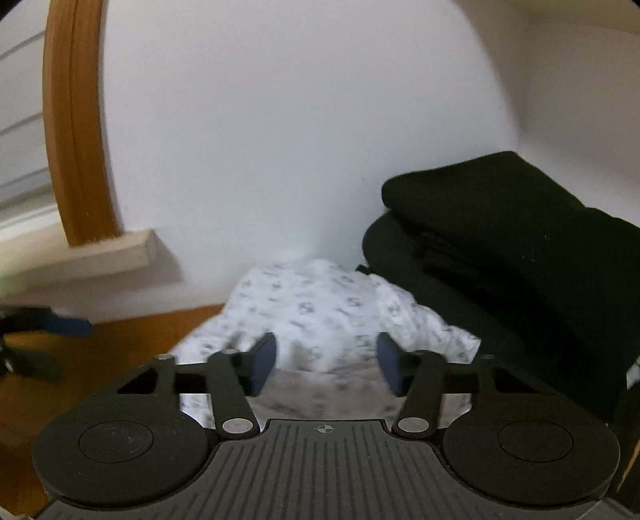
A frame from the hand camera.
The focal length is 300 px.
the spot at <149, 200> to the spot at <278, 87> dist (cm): 19.6
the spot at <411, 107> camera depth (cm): 35.0
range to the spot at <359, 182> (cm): 37.6
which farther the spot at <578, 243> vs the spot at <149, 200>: spot at <149, 200>
